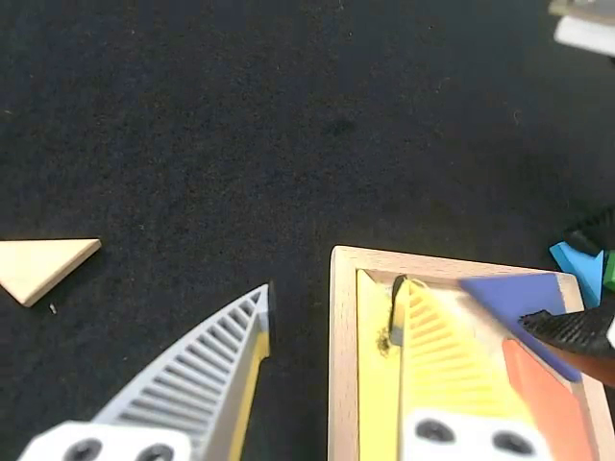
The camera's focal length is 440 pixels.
The spot at <424, 158> — depth?
A. 9.1 inches B. 15.6 inches
=> A. 9.1 inches
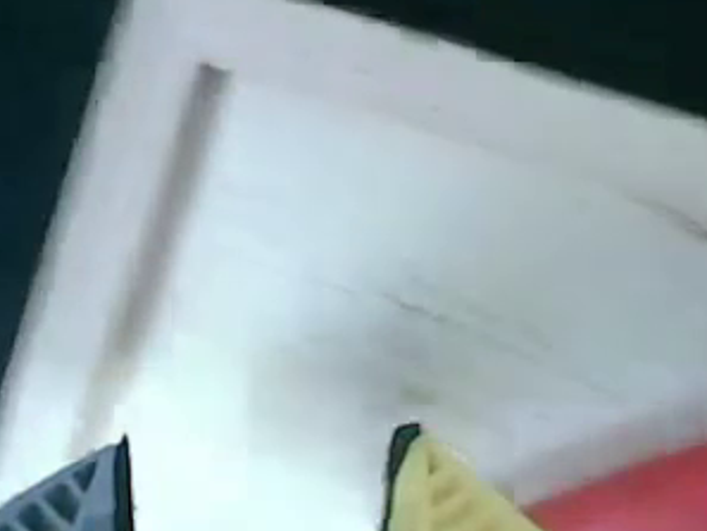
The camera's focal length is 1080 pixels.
The spot at <501, 125> — depth?
A. 5.1 inches B. 1.2 inches C. 2.5 inches D. 0.6 inches
=> A. 5.1 inches
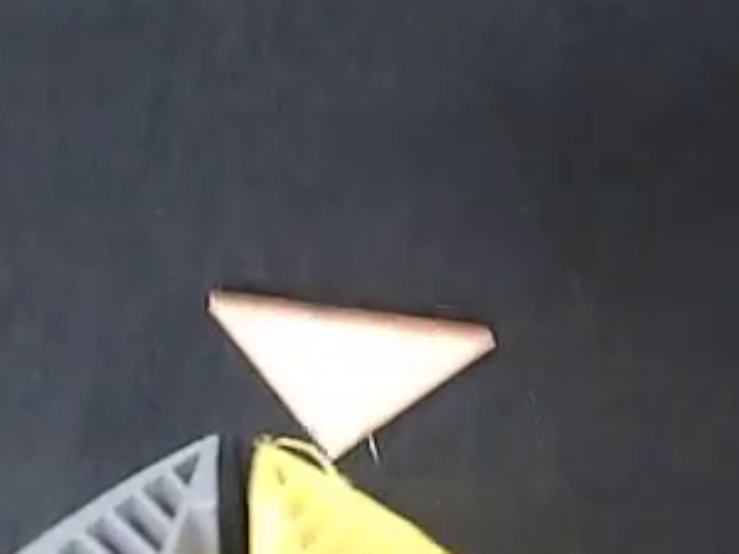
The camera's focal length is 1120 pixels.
The spot at <727, 272> — depth?
A. 15.0 inches B. 7.7 inches C. 10.7 inches D. 21.1 inches
=> B. 7.7 inches
